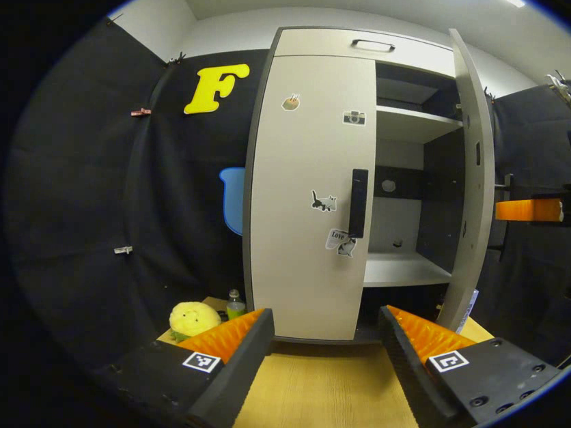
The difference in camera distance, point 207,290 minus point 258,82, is 12.8 cm.
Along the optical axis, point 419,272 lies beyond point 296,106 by 6.7 cm.
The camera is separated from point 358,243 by 43.7 cm.
